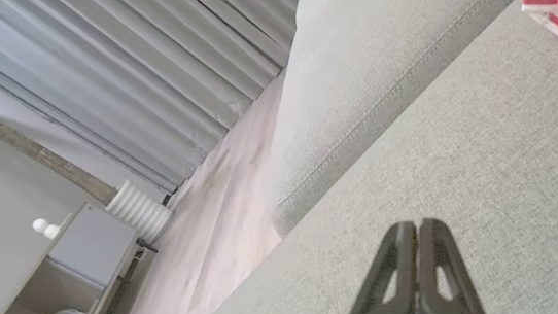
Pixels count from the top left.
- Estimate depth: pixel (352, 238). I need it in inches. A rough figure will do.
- approximately 12 inches
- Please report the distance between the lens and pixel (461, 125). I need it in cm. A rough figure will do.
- approximately 29 centimetres
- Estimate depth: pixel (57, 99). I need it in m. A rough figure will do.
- approximately 4.07 metres
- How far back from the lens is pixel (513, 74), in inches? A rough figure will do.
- approximately 11 inches
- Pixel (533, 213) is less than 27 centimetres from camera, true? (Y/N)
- Y
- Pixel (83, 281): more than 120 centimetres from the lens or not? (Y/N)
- Y
